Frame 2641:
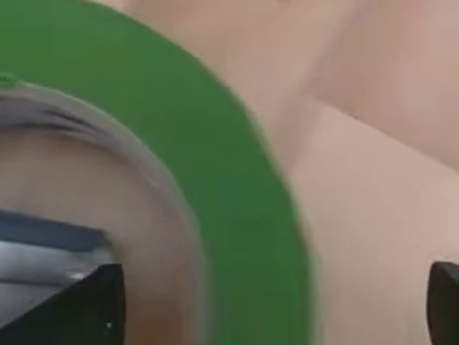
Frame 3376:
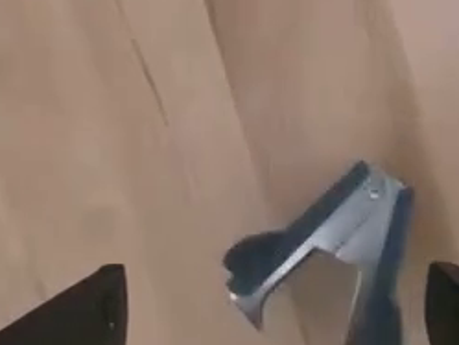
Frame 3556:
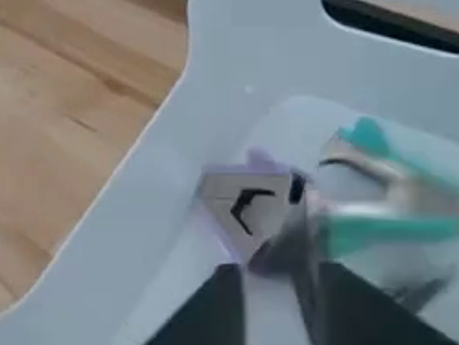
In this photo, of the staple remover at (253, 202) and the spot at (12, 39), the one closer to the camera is the staple remover at (253, 202).
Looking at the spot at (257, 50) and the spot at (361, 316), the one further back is the spot at (257, 50).
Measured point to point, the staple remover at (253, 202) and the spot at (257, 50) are 60 mm apart.
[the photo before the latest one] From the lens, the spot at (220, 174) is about 190 mm away.
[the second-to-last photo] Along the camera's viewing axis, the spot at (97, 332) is 83 mm out.
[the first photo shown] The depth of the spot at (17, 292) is 116 mm.
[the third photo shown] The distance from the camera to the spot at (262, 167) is 250 mm.
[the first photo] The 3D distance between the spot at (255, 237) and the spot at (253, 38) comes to 56 mm.
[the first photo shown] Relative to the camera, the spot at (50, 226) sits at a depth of 122 mm.
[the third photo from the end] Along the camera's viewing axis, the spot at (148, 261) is 130 mm out.
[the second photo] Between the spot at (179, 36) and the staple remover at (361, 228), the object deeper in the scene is the spot at (179, 36).
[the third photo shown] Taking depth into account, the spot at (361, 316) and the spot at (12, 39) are 353 mm apart.
